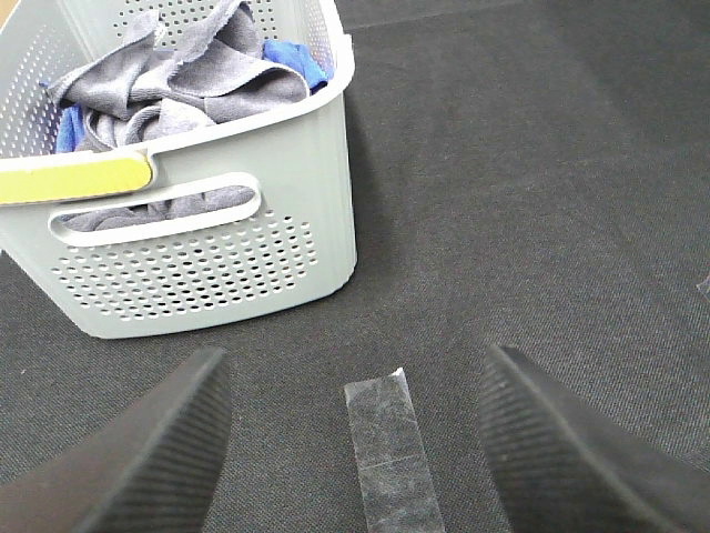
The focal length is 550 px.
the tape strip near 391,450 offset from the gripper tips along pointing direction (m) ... 0.183
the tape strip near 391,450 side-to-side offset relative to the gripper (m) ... right 0.027
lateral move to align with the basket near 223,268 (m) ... left 0.085
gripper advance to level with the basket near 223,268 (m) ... 0.245
